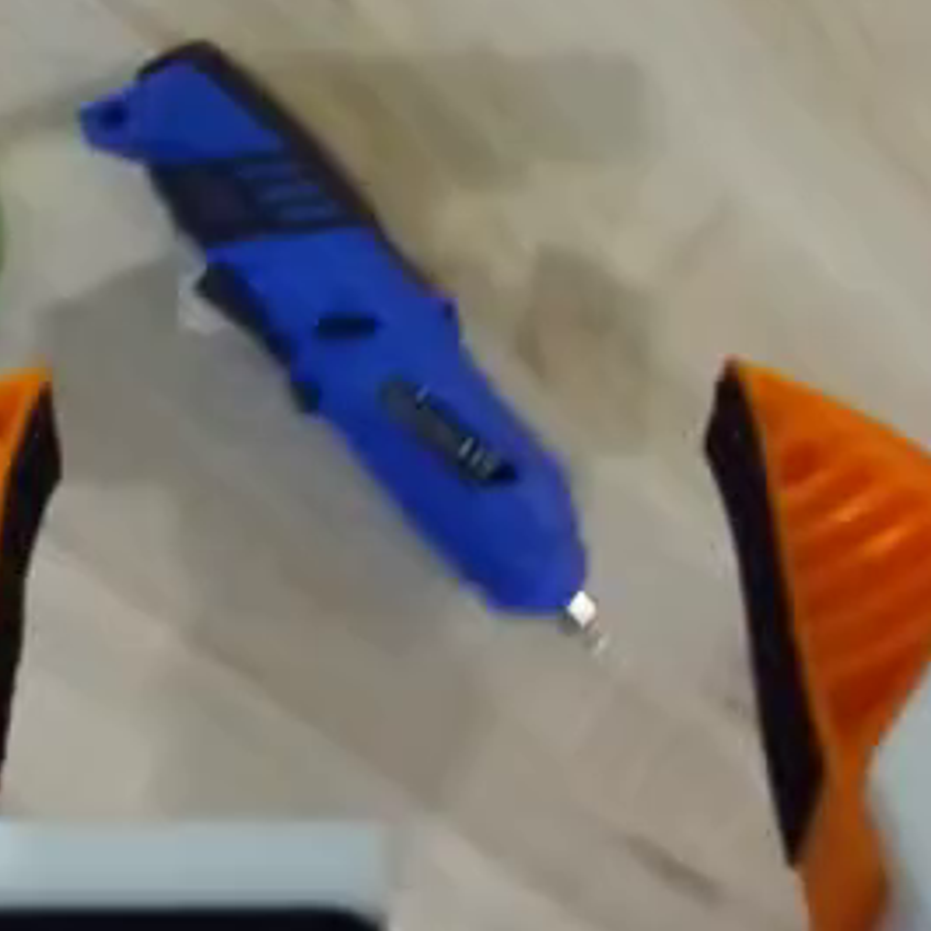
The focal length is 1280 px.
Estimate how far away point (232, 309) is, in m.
0.369
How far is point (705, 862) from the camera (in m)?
0.463
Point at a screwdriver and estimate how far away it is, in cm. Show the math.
Pixel: (344, 369)
Edge pixels: (135, 77), (586, 603)
Apparent size = sqrt((586 - 135)^2 + (603 - 77)^2) = 693 px
Real size ≈ 20.6 cm
Depth = focal length * real size / apparent size = 1280 * 20.6 / 693 = 38.0 cm
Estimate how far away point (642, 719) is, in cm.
44.7
